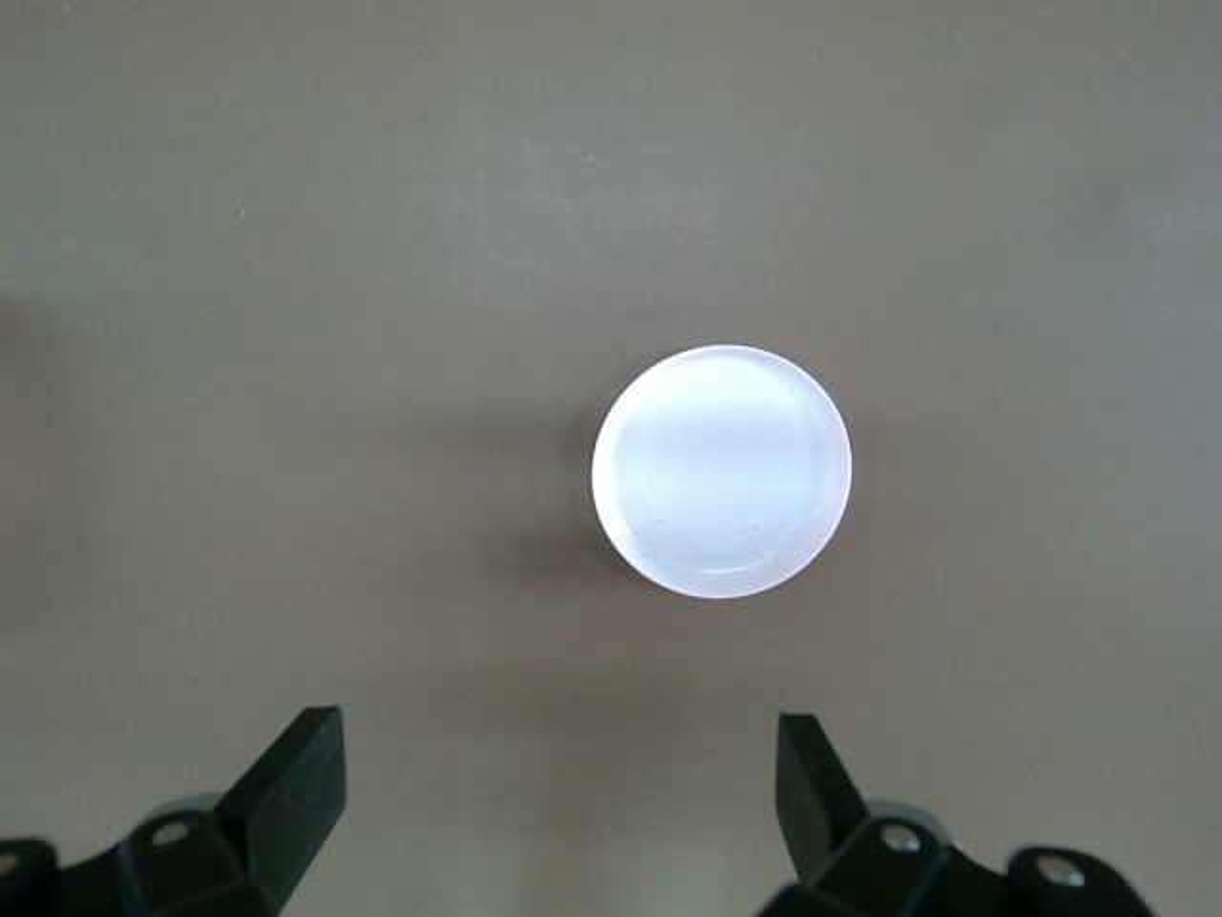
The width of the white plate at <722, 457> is 18.4 cm.
